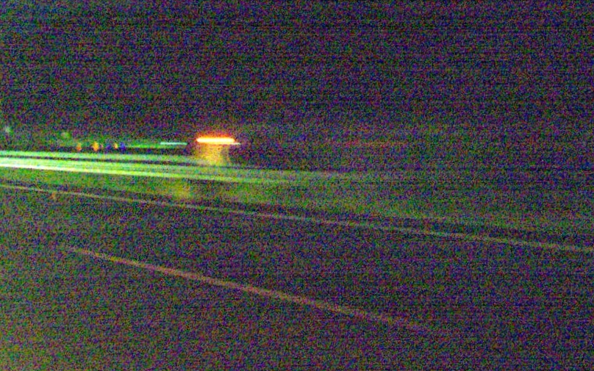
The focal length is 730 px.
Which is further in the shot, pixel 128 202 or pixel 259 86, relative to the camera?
pixel 259 86

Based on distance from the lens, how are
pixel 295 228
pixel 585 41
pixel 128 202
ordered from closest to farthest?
pixel 295 228 → pixel 128 202 → pixel 585 41

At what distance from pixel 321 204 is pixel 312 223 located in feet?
7.56

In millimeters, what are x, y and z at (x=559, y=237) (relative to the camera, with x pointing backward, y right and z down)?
(-9722, 3592, 720)

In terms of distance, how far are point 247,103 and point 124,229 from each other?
153 ft

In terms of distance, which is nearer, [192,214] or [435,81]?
[192,214]

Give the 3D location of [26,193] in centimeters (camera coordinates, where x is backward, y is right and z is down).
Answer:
(-2178, -724, 16)

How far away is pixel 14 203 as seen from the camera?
728 inches

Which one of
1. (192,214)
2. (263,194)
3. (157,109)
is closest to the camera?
(192,214)

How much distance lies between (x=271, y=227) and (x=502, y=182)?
3.77m

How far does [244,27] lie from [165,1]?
7105 millimetres

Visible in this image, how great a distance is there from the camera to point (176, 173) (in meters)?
18.6

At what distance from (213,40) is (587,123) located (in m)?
38.8

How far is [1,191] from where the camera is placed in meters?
23.1

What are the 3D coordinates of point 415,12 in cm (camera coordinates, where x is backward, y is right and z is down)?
(-4358, 715, -1018)

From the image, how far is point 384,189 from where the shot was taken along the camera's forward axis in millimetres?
13311

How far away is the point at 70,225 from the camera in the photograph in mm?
13277

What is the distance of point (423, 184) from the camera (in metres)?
12.8

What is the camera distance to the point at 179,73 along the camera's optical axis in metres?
65.0

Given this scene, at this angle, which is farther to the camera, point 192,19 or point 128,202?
point 192,19

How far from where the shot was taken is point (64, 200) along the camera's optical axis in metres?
19.2

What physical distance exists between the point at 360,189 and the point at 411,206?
138cm

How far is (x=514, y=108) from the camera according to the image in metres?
37.7
